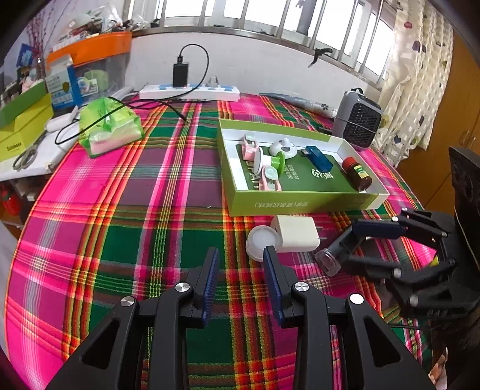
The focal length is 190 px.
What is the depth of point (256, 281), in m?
0.140
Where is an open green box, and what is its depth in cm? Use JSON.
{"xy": [300, 204], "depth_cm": 18.1}
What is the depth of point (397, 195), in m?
0.285
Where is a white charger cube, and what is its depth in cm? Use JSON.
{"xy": [295, 234], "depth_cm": 15.3}
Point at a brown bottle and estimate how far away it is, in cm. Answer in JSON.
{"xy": [357, 174], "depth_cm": 24.1}
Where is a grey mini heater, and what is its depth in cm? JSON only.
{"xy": [358, 120], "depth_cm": 30.8}
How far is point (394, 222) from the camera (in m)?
0.135
